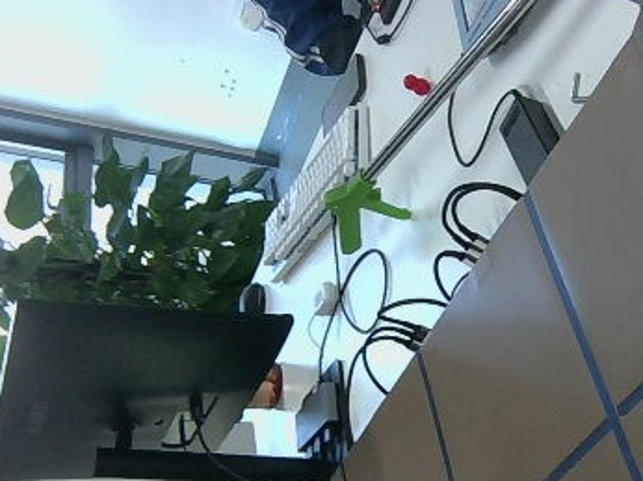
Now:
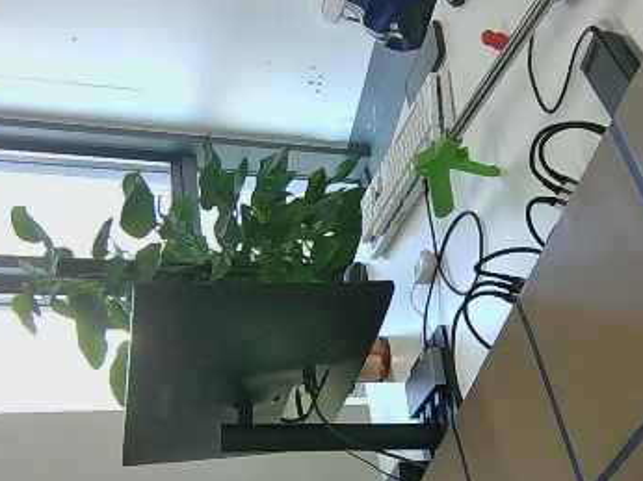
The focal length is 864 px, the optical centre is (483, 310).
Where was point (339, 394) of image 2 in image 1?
[225, 424]
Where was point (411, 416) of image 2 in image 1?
[299, 449]
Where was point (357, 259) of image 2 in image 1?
[256, 280]
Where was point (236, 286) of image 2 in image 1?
[128, 305]
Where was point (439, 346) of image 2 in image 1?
[334, 381]
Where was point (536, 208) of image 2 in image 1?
[444, 262]
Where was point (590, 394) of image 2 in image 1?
[483, 455]
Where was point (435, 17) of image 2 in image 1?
[359, 50]
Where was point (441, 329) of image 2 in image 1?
[337, 364]
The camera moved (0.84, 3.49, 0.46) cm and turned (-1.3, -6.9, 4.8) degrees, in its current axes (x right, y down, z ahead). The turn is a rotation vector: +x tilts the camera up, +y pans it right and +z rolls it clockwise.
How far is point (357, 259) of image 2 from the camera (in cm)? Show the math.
In image 1: (256, 280)
Lens distortion: small
Without the rotation = (256, 280) rotated by (1.3, 6.9, -4.8) degrees = (362, 276)
Parallax in y = 276 - 259 = 17 px
Pixels from centre = 276 - 310 = -34 px
Depth = (focal length * move down - pixels from centre * move ahead) / parallax = (864 * 3.49 - (-34) * 0.46) / 17 = (3015.36 - (-15.64)) / 17 = 3031 / 17 = 178.3 cm
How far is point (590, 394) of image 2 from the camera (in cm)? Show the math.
In image 1: (483, 455)
Lens distortion: small
Without the rotation = (483, 455) rotated by (1.3, 6.9, -4.8) degrees = (599, 431)
Parallax in y = 431 - 394 = 37 px
Pixels from centre = 431 - 310 = 121 px
Depth = (focal length * move down - pixels from centre * move ahead) / parallax = (864 * 3.49 - 121 * 0.46) / 37 = (3015.36 - 55.66) / 37 = 2959.7 / 37 = 80.0 cm
